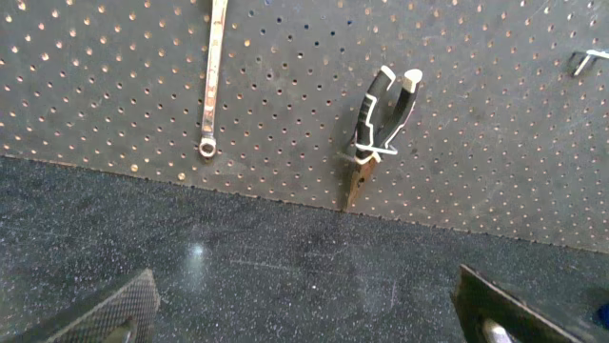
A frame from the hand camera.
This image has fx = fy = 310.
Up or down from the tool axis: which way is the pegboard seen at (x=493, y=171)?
Move down.
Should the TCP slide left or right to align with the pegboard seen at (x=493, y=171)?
The pegboard seen at (x=493, y=171)? right.
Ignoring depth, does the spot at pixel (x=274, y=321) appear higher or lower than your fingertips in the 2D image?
In the 2D image, the spot at pixel (x=274, y=321) appears lower than the fingertips.
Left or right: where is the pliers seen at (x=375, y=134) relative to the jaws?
I'm going with right.
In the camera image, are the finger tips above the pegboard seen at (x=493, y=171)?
No.
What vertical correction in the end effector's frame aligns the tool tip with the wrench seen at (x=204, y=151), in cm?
It's 5.9 centimetres down.
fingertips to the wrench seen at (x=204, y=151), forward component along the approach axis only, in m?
It's 0.240 metres.
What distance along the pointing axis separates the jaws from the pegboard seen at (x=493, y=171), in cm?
28.2 centimetres or so.
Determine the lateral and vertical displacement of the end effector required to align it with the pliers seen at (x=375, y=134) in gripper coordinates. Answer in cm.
Go 6.7 centimetres right and 3.9 centimetres down.
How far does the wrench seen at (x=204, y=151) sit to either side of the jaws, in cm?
Estimate: 12.0 centimetres left.
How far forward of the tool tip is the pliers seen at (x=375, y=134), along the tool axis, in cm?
It's 25.1 centimetres.
